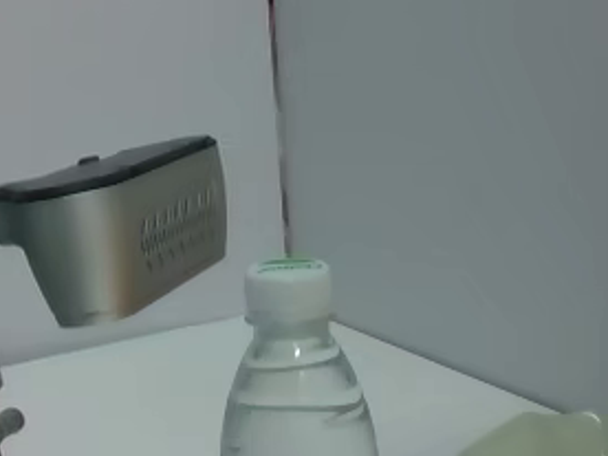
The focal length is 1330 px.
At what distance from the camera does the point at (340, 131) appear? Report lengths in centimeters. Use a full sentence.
From where the picture was taken, the point at (340, 131) is about 98.1cm away.
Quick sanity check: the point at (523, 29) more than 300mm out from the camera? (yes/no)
yes
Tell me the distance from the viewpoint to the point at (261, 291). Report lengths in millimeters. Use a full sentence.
The range from the camera to the point at (261, 291) is 474mm.
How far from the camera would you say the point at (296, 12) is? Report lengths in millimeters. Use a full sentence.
Looking through the camera, the point at (296, 12) is about 1006mm away.
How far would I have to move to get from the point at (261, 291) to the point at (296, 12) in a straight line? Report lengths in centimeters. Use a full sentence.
The point at (261, 291) and the point at (296, 12) sit about 56.3cm from each other.
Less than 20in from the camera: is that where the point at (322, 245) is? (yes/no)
no
